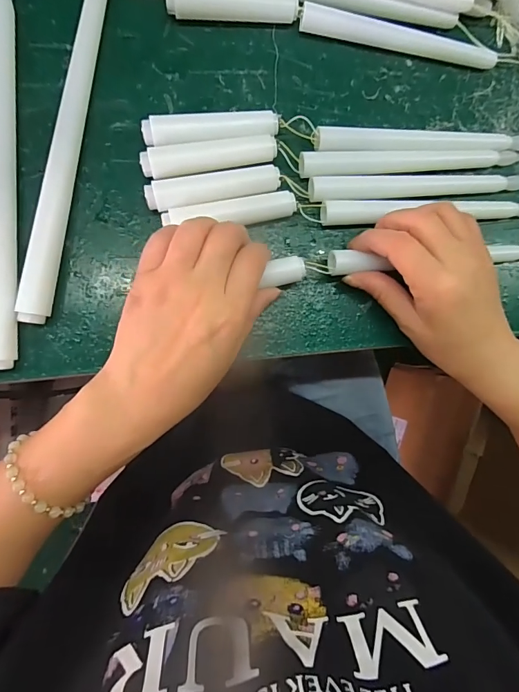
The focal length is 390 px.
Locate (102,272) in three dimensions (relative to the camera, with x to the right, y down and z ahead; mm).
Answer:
(-104, -50, 264)

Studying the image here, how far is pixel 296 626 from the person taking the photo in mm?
218

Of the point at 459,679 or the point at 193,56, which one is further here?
the point at 193,56

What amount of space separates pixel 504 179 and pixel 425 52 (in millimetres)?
112

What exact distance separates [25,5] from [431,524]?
1.509ft

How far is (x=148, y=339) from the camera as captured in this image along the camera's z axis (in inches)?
8.52

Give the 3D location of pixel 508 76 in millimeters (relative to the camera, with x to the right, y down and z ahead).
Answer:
(193, -209, 288)

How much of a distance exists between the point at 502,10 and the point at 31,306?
0.40 m

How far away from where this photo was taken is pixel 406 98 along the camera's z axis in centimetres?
28.1

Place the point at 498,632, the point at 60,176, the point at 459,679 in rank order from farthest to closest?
the point at 60,176, the point at 498,632, the point at 459,679

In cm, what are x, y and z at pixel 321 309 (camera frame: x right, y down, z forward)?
(4.5, -2.7, 27.9)

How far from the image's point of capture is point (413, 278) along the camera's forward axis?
23.3 centimetres

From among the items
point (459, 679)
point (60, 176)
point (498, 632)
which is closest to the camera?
point (459, 679)

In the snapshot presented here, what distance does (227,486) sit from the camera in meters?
0.38

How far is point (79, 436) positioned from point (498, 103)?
0.38 metres

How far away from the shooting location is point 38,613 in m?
0.26

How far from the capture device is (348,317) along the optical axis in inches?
11.10

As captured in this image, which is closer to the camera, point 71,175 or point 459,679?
point 459,679

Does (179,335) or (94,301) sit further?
(94,301)

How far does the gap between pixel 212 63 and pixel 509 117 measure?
22.8cm

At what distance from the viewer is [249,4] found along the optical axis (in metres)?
0.26

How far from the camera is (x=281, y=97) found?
27.1cm

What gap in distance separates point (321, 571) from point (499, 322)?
19.6cm
